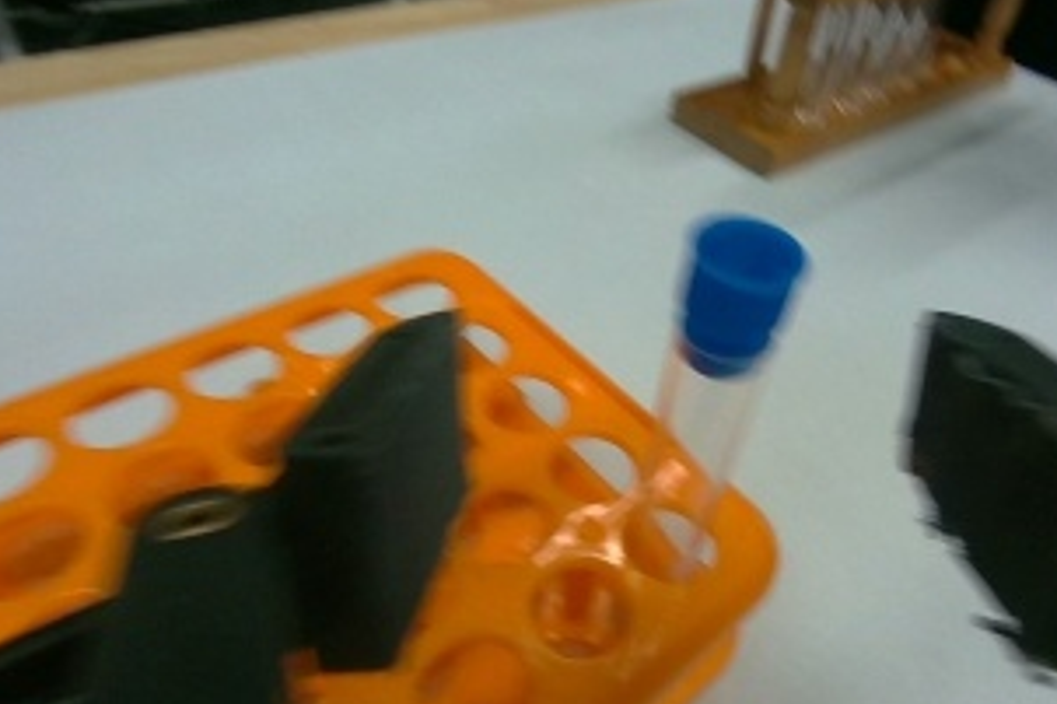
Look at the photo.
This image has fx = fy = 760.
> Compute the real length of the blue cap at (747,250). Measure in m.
about 0.02 m
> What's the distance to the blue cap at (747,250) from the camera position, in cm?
about 10 cm
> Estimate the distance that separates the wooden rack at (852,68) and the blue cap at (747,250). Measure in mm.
about 315 mm
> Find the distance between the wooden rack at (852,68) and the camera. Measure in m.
about 0.38 m
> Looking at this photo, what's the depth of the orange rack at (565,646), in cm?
about 13 cm
